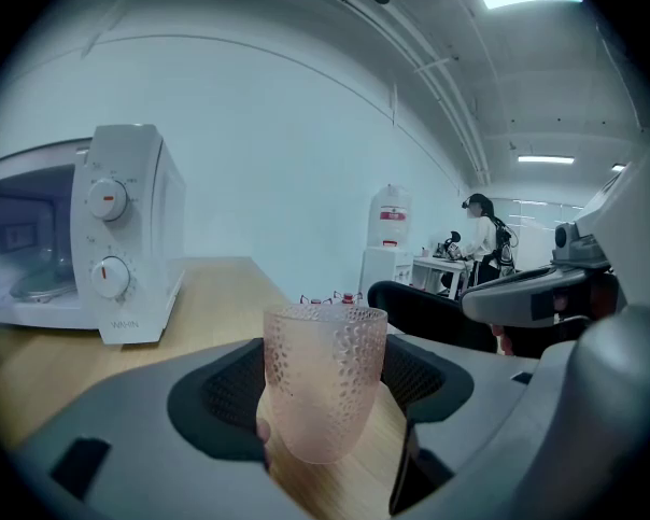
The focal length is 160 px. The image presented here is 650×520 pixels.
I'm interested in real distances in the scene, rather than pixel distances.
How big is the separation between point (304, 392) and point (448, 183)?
339.6 centimetres

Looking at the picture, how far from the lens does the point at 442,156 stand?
2.093 meters

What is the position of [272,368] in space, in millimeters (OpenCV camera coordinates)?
(-24, 51, 66)

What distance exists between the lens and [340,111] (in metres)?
0.956

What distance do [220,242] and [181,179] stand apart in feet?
1.731

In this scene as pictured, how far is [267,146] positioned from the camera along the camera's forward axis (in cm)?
75.3

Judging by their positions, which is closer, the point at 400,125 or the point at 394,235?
the point at 394,235

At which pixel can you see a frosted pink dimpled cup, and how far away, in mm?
(323, 378), 60 mm

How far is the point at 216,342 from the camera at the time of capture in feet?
0.562

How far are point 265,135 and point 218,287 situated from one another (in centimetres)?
85.0

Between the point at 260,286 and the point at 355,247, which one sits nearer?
the point at 260,286

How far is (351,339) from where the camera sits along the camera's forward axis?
0.200 ft

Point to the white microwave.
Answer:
[73, 238]

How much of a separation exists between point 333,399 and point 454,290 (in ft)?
5.975

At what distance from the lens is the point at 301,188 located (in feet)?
3.001

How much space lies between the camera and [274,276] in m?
0.912

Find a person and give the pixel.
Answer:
(481, 226)

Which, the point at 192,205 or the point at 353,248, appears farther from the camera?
the point at 353,248

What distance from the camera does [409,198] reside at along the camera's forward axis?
113.4 cm

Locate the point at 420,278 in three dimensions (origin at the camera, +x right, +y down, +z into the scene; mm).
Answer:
(1293, 249, 2027)
